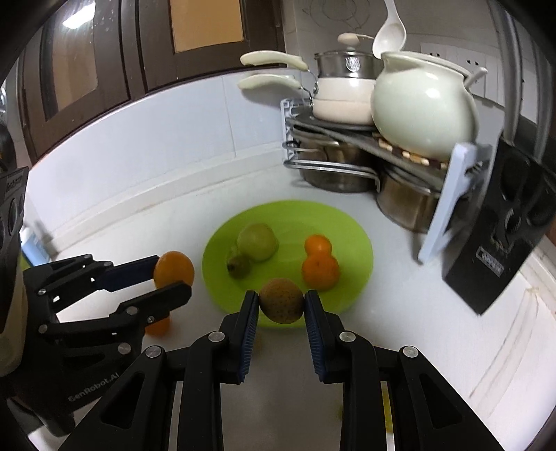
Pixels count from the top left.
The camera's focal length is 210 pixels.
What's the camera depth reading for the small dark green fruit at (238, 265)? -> 24.7 cm.
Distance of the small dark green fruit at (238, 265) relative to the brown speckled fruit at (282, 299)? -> They're about 14.4 cm apart.
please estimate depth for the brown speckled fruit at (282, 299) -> Looks like 11.3 cm.
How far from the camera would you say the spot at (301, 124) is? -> Roughly 37.0 cm.
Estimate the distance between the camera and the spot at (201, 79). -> Roughly 34.1 cm.
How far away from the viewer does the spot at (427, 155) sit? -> The spot at (427, 155) sits about 19.8 cm away.
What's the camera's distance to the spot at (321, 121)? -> Close to 34.3 cm.
